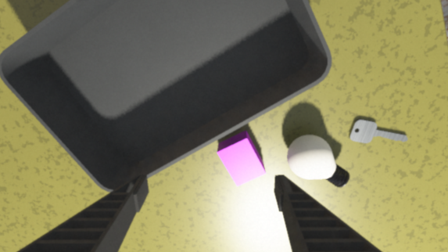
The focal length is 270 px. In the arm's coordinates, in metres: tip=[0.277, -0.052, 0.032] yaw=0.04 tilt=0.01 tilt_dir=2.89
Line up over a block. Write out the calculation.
Block: at (241, 158)
Going straight down, the gripper lands at: (217, 139)
Gap right in the picture ≈ 0.018 m
Gap up in the picture ≈ -0.030 m
Picture right, in the arm's axes = (cos(yaw), sin(yaw)) = (cos(0.04), sin(0.04)) = (0.999, 0.040)
Picture up, in the arm's axes = (-sin(yaw), cos(yaw)) = (-0.040, 0.999)
Move = gap right * picture right + gap up * picture up = 0.018 * (0.999, 0.040) + (-0.030) * (-0.040, 0.999) = (0.019, -0.029) m
New position = tip + move = (0.277, -0.052) + (0.019, -0.029) = (0.296, -0.081) m
Distance to move = sqrt(0.019^2 + (-0.029)^2) = 0.035 m
Lined up to begin with (within 0.02 m)? 0.035 >= 0.02, so no
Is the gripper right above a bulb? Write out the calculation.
Bulb: at (315, 160)
Going straight down, the gripper lands at: (217, 139)
Gap right in the picture ≈ 0.075 m
Gap up in the picture ≈ -0.023 m
Picture right, in the arm's axes = (cos(yaw), sin(yaw)) = (cos(0.04), sin(0.04)) = (0.999, 0.040)
Picture up, in the arm's axes = (-sin(yaw), cos(yaw)) = (-0.040, 0.999)
Move = gap right * picture right + gap up * picture up = 0.075 * (0.999, 0.040) + (-0.023) * (-0.040, 0.999) = (0.076, -0.020) m
New position = tip + move = (0.277, -0.052) + (0.076, -0.020) = (0.353, -0.072) m
Distance to move = sqrt(0.076^2 + (-0.020)^2) = 0.079 m
Lined up (within 0.02 m)? 0.079 >= 0.02, so no
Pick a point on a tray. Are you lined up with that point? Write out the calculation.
Tray: at (161, 73)
Going straight down, the gripper lands at: (217, 139)
Gap right in the picture ≈ -0.047 m
Gap up in the picture ≈ 0.039 m
Picture right, in the arm's axes = (cos(yaw), sin(yaw)) = (cos(0.04), sin(0.04)) = (0.999, 0.040)
Picture up, in the arm's axes = (-sin(yaw), cos(yaw)) = (-0.040, 0.999)
Move = gap right * picture right + gap up * picture up = -0.047 * (0.999, 0.040) + 0.039 * (-0.040, 0.999) = (-0.049, 0.037) m
New position = tip + move = (0.277, -0.052) + (-0.049, 0.037) = (0.228, -0.015) m
Distance to move = sqrt((-0.049)^2 + 0.037^2) = 0.061 m
Lined up (within 0.02 m)? 0.061 >= 0.02, so no
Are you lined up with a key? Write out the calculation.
Key: at (371, 131)
Going straight down, the gripper lands at: (217, 139)
Gap right in the picture ≈ 0.133 m
Gap up in the picture ≈ -0.011 m, after correcting for the viewing angle (in raw pixels, the point is above the landing spot)
Picture right, in the arm's axes = (cos(yaw), sin(yaw)) = (cos(0.04), sin(0.04)) = (0.999, 0.040)
Picture up, in the arm's axes = (-sin(yaw), cos(yaw)) = (-0.040, 0.999)
Move = gap right * picture right + gap up * picture up = 0.133 * (0.999, 0.040) + (-0.011) * (-0.040, 0.999) = (0.133, -0.006) m
New position = tip + move = (0.277, -0.052) + (0.133, -0.006) = (0.410, -0.058) m
Distance to move = sqrt(0.133^2 + (-0.006)^2) = 0.133 m
Lined up (within 0.02 m)? 0.133 >= 0.02, so no
